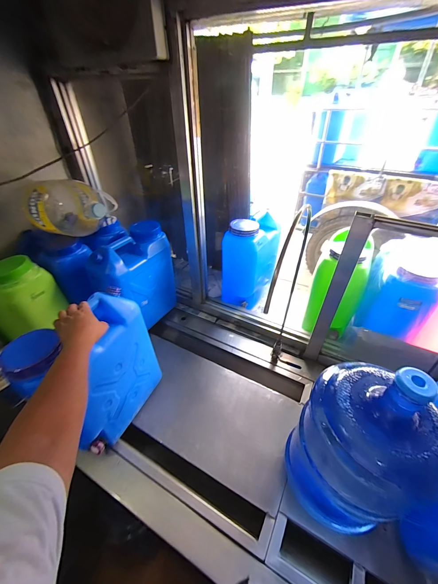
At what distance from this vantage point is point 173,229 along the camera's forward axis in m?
1.456

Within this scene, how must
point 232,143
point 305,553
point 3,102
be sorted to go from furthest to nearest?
point 232,143
point 3,102
point 305,553

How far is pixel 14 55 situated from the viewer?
0.781 metres

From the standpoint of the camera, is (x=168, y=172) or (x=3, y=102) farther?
(x=168, y=172)

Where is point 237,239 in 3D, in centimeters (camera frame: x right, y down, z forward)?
(7.4, -20.8, 99.0)

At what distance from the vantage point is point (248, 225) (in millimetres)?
977

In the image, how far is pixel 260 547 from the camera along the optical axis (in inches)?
23.30

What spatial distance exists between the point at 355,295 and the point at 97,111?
1281mm

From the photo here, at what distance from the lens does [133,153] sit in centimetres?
127.3

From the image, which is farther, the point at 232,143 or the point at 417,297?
the point at 232,143

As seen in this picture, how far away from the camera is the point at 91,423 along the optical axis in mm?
618

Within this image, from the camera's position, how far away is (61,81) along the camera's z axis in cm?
89.1

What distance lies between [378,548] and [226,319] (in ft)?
2.671

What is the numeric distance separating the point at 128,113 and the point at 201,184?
2.263 ft

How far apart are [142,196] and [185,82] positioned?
801 mm

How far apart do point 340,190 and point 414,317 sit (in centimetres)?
115.7

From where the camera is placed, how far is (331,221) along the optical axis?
5.679 ft

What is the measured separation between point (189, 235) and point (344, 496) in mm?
865

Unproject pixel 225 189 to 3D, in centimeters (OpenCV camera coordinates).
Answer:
(3.1, -49.4, 119.7)

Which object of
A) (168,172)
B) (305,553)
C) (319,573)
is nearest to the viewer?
(319,573)

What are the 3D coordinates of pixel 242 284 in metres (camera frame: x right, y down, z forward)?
(0.105, -0.033, 1.120)

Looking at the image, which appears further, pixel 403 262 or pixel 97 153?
pixel 97 153

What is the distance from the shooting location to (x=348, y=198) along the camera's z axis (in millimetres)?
1656
